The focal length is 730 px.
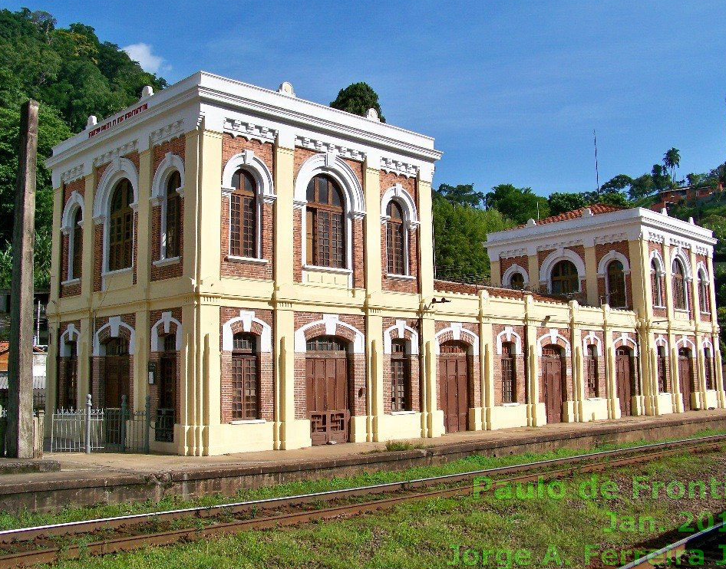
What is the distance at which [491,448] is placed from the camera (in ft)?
61.5

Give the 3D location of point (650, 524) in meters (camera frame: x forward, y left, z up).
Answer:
(11.53, -4.59, -3.83)

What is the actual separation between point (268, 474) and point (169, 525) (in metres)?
3.52

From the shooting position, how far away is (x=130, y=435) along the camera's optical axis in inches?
742

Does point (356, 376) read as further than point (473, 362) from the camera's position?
No

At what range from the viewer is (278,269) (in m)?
19.1

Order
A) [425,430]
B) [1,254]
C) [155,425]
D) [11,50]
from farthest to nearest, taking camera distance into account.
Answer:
[11,50]
[1,254]
[425,430]
[155,425]

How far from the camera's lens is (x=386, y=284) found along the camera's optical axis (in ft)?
71.9

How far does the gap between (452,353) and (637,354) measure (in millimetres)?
12833

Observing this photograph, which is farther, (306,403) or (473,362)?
(473,362)

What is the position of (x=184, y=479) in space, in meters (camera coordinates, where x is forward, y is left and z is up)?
(13.17, 3.22, -3.53)

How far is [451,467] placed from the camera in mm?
16537

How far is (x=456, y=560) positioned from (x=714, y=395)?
32841 millimetres

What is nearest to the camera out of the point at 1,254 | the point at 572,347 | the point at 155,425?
the point at 155,425

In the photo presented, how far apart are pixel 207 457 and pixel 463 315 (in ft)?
34.7

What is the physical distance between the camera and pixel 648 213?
33.0 metres

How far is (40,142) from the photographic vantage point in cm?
5448

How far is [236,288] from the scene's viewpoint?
18331 millimetres

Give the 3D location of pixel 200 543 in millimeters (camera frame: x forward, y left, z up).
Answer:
(9707, 2161, -3450)

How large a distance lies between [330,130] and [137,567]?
1439 cm

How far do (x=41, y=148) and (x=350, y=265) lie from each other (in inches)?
1657

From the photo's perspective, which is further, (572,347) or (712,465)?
(572,347)

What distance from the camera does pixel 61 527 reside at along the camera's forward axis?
10.1 metres
